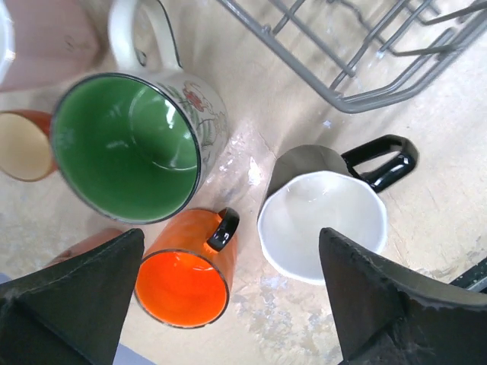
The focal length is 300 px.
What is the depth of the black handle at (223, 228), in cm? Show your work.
Physical span ≈ 3.8 cm
Endpoints: (215, 250), (232, 209)
Span in pixels = √((232 - 215)² + (250 - 209)²) = 44 px
Depth = focal length × physical span / span in pixels = 300 × 3.8 / 44 = 25.9 cm
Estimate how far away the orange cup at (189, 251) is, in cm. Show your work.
Physical span ≈ 11.5 cm
Endpoints: (176, 326), (197, 209)
Span in pixels = √((197 - 176)² + (326 - 209)²) = 119 px
Depth = focal length × physical span / span in pixels = 300 × 11.5 / 119 = 29.0 cm
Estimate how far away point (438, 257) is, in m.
0.317
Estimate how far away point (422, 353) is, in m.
0.065
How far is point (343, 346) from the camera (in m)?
0.114
